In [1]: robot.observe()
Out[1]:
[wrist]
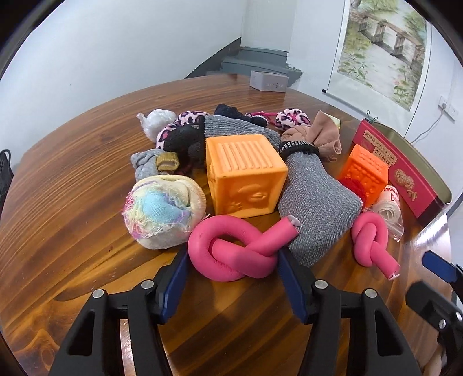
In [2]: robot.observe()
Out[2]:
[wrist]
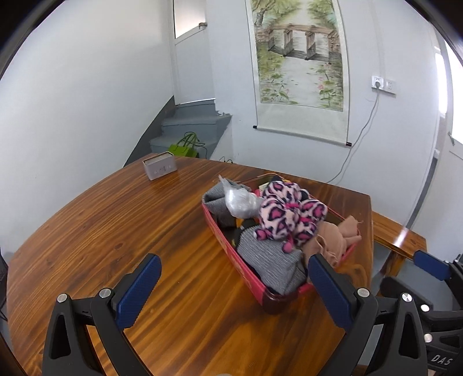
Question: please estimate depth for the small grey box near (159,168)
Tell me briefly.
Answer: 0.565 m, roughly.

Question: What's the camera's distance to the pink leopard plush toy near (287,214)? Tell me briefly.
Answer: About 0.189 m from the camera.

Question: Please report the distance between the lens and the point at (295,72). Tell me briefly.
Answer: Roughly 0.927 m from the viewpoint.

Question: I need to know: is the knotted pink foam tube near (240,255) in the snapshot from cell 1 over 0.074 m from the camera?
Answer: yep

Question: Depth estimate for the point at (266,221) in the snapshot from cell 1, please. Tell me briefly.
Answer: About 0.158 m from the camera.

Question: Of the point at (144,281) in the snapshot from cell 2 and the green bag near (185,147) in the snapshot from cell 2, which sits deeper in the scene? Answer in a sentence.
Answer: The green bag near (185,147) in the snapshot from cell 2, it's more distant.

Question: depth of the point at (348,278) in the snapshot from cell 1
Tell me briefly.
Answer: Maybe 0.122 m.

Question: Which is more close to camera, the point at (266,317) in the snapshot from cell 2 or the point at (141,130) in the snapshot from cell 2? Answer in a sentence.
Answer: That would be the point at (266,317) in the snapshot from cell 2.

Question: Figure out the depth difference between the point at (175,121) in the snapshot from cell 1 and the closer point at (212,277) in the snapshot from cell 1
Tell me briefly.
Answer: About 0.100 m.

